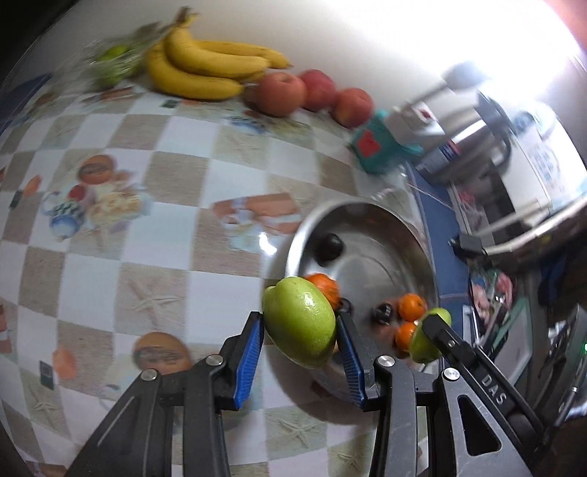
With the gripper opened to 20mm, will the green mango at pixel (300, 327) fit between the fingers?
No.
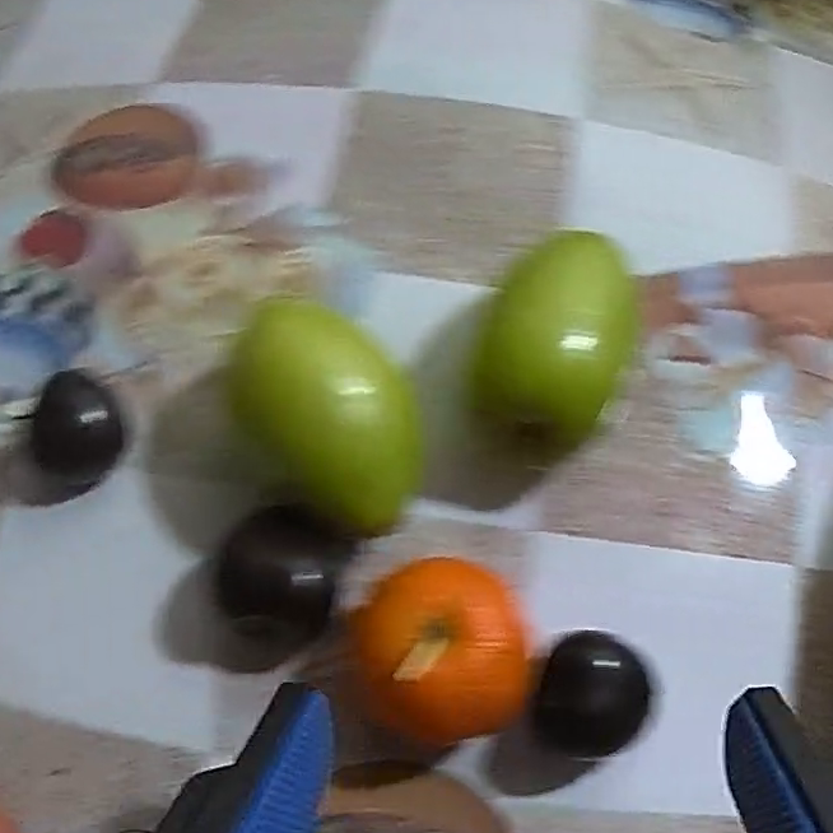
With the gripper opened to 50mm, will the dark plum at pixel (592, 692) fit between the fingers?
Yes.
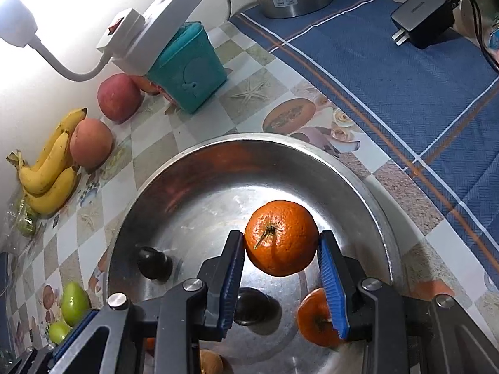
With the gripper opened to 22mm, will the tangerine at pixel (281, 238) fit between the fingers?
No.
